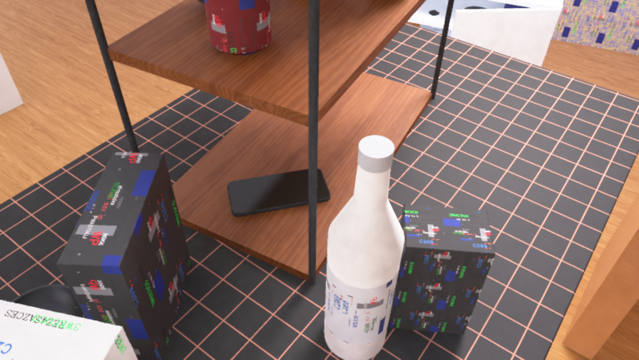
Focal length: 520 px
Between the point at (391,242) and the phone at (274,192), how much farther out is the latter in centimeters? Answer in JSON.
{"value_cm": 30.1}
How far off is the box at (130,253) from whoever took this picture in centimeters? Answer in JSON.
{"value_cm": 49.5}
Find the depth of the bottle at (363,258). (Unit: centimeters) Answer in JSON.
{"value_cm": 48.4}
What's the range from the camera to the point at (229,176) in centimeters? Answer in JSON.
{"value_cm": 82.4}
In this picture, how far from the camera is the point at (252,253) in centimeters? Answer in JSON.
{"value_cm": 72.3}
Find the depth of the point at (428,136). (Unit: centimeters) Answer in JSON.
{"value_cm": 92.8}
